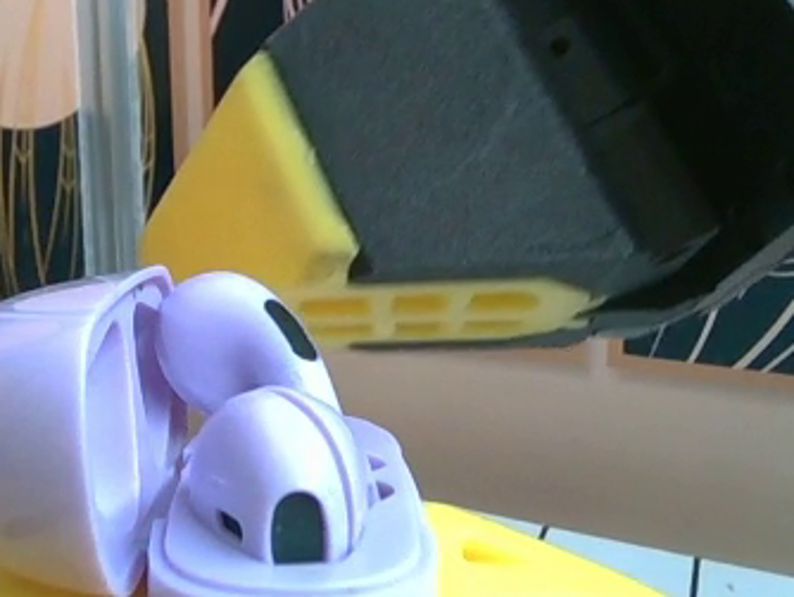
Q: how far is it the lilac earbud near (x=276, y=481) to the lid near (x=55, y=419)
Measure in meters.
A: approx. 0.016 m
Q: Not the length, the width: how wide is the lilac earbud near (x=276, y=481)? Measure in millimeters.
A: approx. 13 mm
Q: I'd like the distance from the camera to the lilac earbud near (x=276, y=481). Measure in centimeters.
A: approx. 6.0 cm
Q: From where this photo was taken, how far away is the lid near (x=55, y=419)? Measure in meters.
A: approx. 0.065 m
